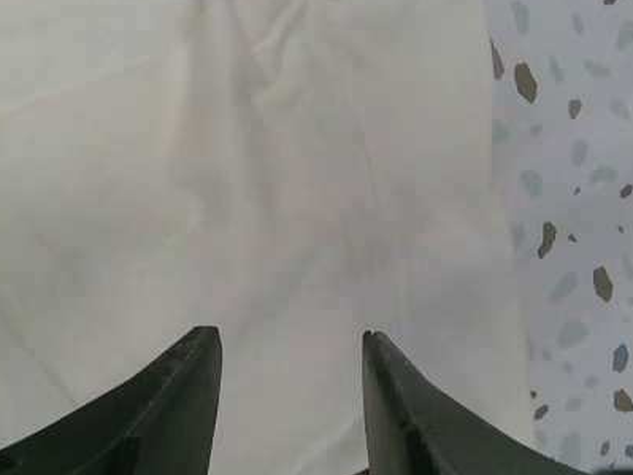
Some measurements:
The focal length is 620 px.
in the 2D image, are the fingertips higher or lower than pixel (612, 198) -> The fingertips are lower in the 2D image.
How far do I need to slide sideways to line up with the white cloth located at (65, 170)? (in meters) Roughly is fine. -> Estimate: 0.09 meters to the left.
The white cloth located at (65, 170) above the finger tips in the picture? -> Yes.
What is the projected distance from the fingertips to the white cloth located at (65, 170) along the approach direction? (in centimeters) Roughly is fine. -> 10 centimeters.
